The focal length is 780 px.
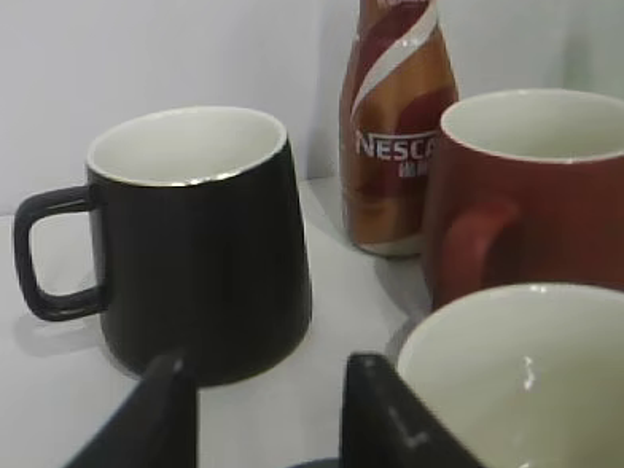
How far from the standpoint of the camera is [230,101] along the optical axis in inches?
17.66

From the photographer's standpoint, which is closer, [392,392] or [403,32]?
[392,392]

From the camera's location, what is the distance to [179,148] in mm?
336

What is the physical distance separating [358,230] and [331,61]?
11.4 centimetres

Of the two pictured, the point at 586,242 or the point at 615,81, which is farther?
the point at 615,81

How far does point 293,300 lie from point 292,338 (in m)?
0.016

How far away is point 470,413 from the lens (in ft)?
0.681

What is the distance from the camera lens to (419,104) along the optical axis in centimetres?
35.5

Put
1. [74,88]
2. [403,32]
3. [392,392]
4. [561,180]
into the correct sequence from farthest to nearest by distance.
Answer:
[74,88]
[403,32]
[561,180]
[392,392]

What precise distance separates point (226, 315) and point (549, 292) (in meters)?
0.127

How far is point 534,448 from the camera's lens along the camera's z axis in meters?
0.221

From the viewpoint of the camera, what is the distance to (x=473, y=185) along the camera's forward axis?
11.44 inches

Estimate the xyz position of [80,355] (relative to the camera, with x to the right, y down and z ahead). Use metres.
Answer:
(-0.097, 0.051, 0.324)

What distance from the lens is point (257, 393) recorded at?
11.76 inches

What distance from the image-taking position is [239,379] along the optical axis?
12.03 inches

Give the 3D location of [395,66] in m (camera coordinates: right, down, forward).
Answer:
(0.037, -0.075, 0.351)

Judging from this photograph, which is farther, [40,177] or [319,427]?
[40,177]

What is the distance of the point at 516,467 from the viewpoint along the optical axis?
222 mm

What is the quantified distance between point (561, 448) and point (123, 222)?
6.29 inches

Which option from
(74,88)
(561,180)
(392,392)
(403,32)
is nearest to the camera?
(392,392)

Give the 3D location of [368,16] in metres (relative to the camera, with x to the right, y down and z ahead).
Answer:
(0.025, -0.097, 0.350)

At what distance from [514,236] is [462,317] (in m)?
0.088

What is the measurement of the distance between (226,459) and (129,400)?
177 mm
